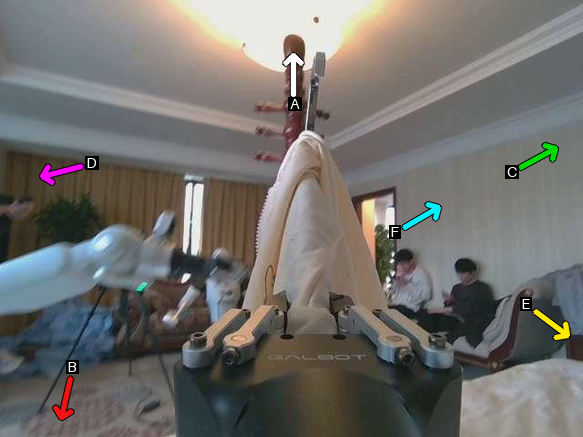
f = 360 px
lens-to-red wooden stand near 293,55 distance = 117 centimetres
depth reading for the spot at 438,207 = 429 centimetres
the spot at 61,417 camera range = 224 centimetres
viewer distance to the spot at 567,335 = 262 centimetres
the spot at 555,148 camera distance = 322 centimetres
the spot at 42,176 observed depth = 433 centimetres
